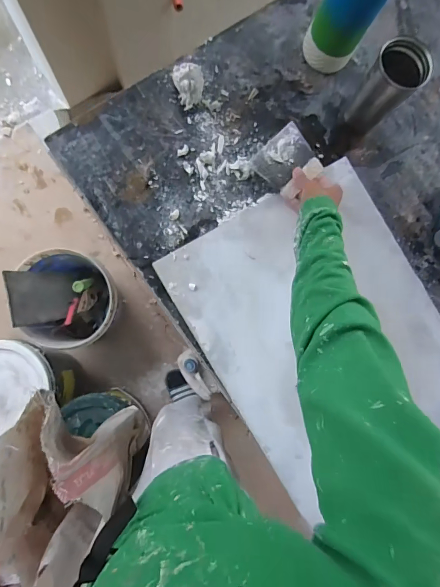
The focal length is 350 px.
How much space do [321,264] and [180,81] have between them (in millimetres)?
395

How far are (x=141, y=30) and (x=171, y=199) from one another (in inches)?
34.00

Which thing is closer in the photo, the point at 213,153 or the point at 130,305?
the point at 213,153

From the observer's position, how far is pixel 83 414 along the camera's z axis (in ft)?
3.324

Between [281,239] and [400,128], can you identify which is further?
[400,128]

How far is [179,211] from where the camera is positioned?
24.61 inches

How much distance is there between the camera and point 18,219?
132.1cm

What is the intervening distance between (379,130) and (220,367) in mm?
549

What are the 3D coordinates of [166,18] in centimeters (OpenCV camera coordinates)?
(-17.1, -87.2, 113.4)

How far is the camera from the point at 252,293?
622 millimetres

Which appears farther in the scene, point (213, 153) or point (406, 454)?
point (213, 153)

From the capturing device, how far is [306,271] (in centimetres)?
50.3

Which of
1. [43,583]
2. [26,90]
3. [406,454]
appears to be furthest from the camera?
[26,90]

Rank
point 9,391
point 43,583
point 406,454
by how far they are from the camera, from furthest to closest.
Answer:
point 9,391
point 43,583
point 406,454

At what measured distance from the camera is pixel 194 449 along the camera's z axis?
25.00 inches

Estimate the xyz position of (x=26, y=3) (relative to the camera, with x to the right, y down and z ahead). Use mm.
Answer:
(-510, -762, 935)

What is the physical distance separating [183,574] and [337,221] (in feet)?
1.536

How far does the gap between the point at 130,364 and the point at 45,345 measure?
0.372m

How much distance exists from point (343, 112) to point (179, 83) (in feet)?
1.023

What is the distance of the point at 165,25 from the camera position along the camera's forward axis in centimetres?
114.9

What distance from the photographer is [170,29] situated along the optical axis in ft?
3.828

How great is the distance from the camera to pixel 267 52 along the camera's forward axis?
0.671m

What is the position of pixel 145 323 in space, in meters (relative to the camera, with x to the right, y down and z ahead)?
(-0.281, 0.113, 1.332)
